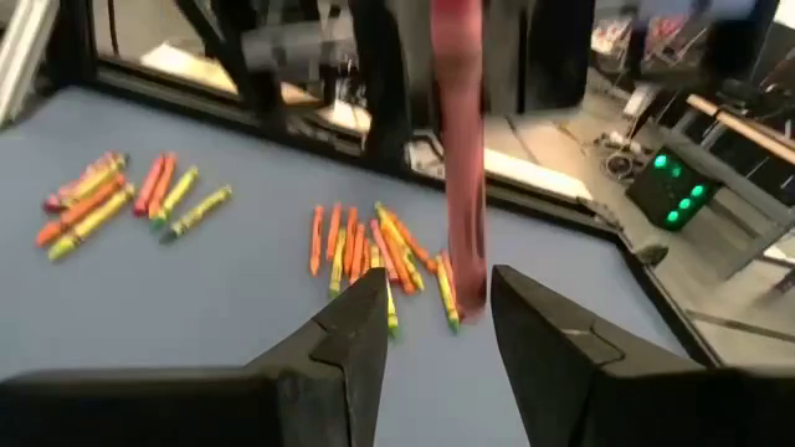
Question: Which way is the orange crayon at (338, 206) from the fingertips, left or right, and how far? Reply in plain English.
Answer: To be in line with the orange crayon at (338, 206), the fingertips should slide 7.2 cm to the left.

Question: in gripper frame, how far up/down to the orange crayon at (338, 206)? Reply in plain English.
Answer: For the arm to point straight at the orange crayon at (338, 206), its up/down shift in the gripper frame is 8.2 cm down.

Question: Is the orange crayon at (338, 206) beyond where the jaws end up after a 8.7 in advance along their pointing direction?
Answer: yes

